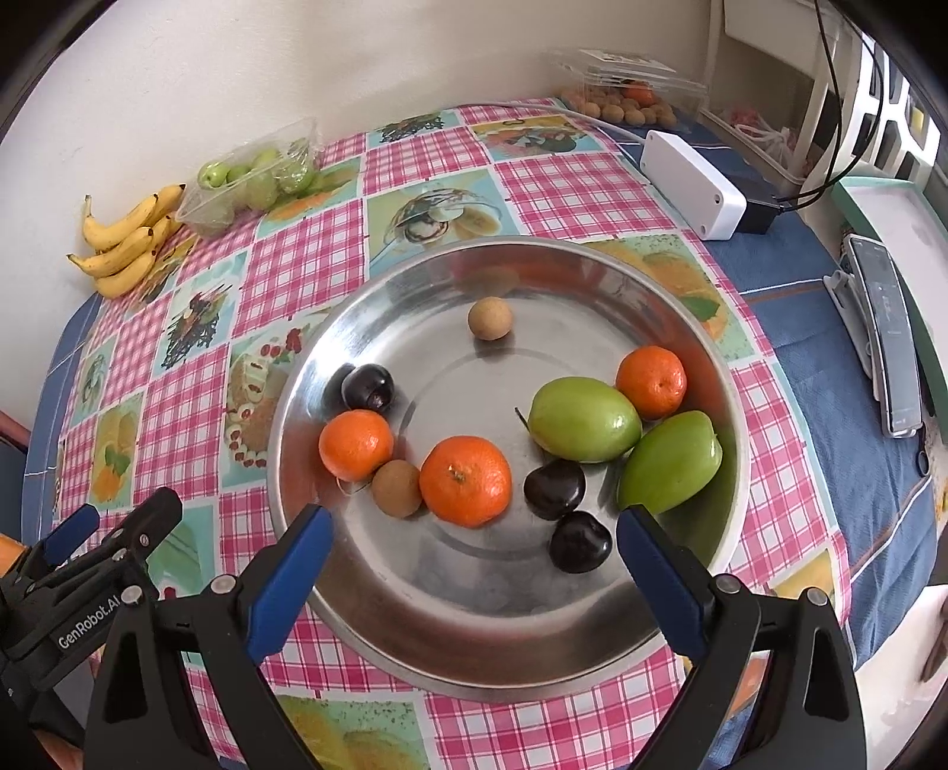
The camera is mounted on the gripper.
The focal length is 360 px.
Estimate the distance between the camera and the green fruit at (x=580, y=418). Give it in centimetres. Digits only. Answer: 14.9
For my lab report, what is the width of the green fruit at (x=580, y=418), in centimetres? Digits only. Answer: 3.6
